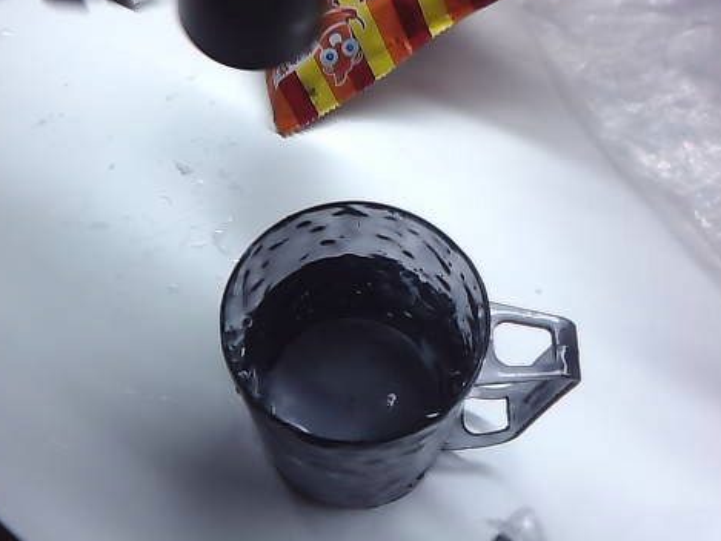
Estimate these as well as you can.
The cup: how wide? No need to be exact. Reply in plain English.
The cup is approximately 3 in in width.

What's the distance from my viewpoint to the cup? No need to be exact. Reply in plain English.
The cup has a depth from the camera of 11 in.

